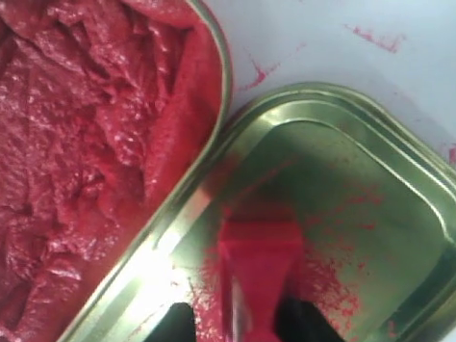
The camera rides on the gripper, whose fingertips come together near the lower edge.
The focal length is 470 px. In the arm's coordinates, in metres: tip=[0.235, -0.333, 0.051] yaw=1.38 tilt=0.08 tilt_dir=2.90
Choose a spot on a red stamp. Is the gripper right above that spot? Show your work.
Red stamp: pixel (257, 279)
Spot straight below the gripper: (240, 336)
Gap right in the picture ~ 0.004 m
Gap up in the picture ~ 0.018 m
Picture right, in the arm's axes = (cos(yaw), sin(yaw)) = (cos(1.38), sin(1.38)) = (0.190, 0.982)
Picture up, in the arm's axes = (-sin(yaw), cos(yaw)) = (-0.982, 0.190)
Move = gap right * picture right + gap up * picture up = 0.004 * (0.190, 0.982) + 0.018 * (-0.982, 0.190) = (-0.017, 0.007) m
Goal = tip + move = (0.235, -0.333) + (-0.017, 0.007) = (0.218, -0.326) m
Length of the move = sqrt((-0.017)**2 + 0.007**2) = 0.018 m
Lined up (within 0.02 m)? 0.018 < 0.02, so yes
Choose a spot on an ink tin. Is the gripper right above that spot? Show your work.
Ink tin: pixel (221, 78)
Spot straight below the gripper: (240, 336)
Gap right in the picture ~ -0.005 m
Gap up in the picture ~ 0.062 m
Picture right, in the arm's axes = (cos(yaw), sin(yaw)) = (cos(1.38), sin(1.38)) = (0.190, 0.982)
Picture up, in the arm's axes = (-sin(yaw), cos(yaw)) = (-0.982, 0.190)
Move = gap right * picture right + gap up * picture up = -0.005 * (0.190, 0.982) + 0.062 * (-0.982, 0.190) = (-0.062, 0.007) m
Goal = tip + move = (0.235, -0.333) + (-0.062, 0.007) = (0.173, -0.326) m
Length of the move = sqrt((-0.062)**2 + 0.007**2) = 0.062 m
Lined up (within 0.02 m)? 0.062 >= 0.02, so no
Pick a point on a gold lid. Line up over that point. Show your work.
Gold lid: pixel (409, 222)
Spot straight below the gripper: (240, 336)
Gap right in the picture ~ 0.048 m
Gap up in the picture ~ 0.022 m
Picture right, in the arm's axes = (cos(yaw), sin(yaw)) = (cos(1.38), sin(1.38)) = (0.190, 0.982)
Picture up, in the arm's axes = (-sin(yaw), cos(yaw)) = (-0.982, 0.190)
Move = gap right * picture right + gap up * picture up = 0.048 * (0.190, 0.982) + 0.022 * (-0.982, 0.190) = (-0.012, 0.051) m
Goal = tip + move = (0.235, -0.333) + (-0.012, 0.051) = (0.223, -0.282) m
Length of the move = sqrt((-0.012)**2 + 0.051**2) = 0.052 m
Lined up already (within 0.02 m)? 0.052 >= 0.02, so no
